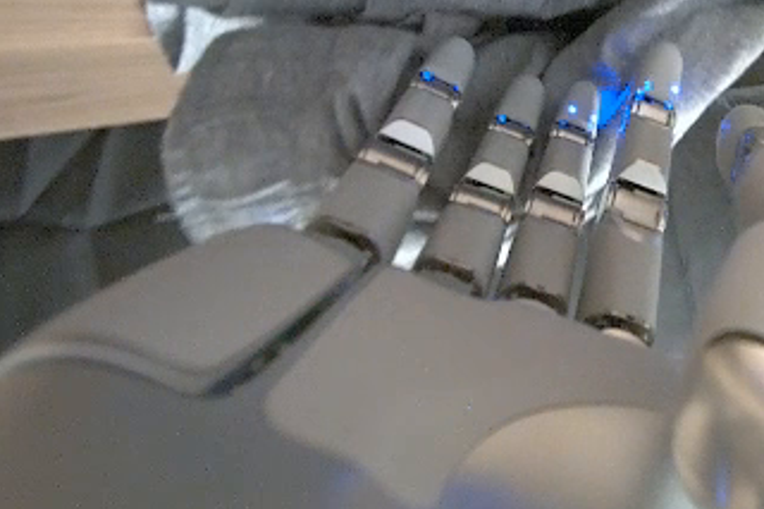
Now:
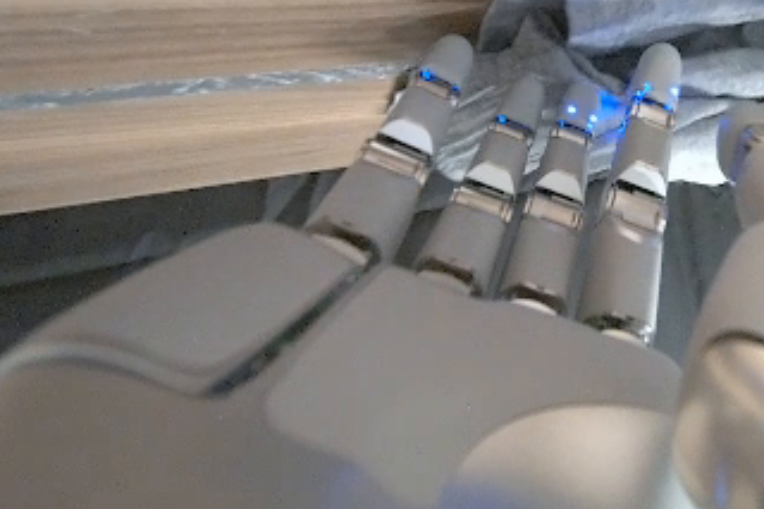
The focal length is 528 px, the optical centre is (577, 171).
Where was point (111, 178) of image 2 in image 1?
out of view
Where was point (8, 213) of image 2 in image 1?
out of view
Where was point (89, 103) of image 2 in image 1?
out of view
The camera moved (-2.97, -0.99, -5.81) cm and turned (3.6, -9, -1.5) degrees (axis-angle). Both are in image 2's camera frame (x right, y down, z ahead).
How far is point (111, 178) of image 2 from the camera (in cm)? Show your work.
In image 1: out of view, so can't triangulate
Depth by eye ≈ 34.9 cm
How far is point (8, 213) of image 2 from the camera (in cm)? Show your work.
In image 1: out of view, so can't triangulate
Depth by eye ≈ 39.6 cm
